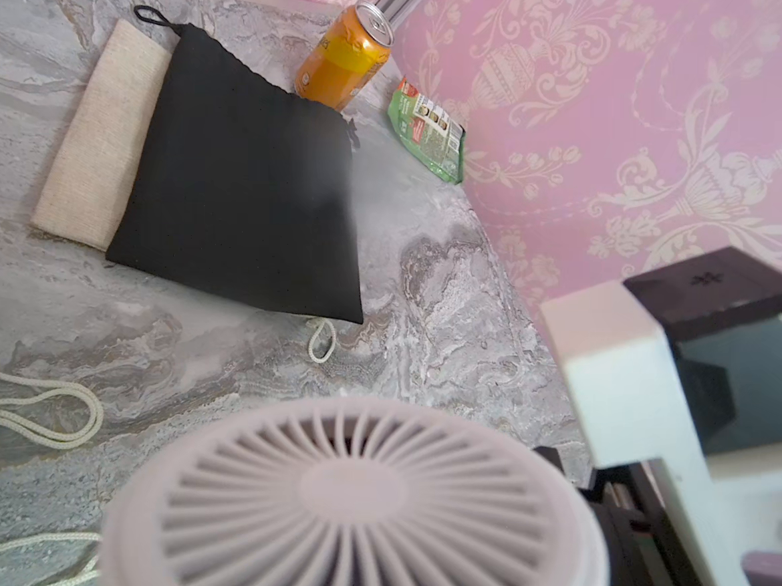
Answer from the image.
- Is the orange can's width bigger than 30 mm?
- Yep.
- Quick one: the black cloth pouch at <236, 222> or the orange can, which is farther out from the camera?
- Of the two, the orange can and the black cloth pouch at <236, 222>, the farther is the orange can.
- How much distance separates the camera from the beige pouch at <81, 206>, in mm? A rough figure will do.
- Relative to the camera, the beige pouch at <81, 206> sits at a depth of 315 mm.
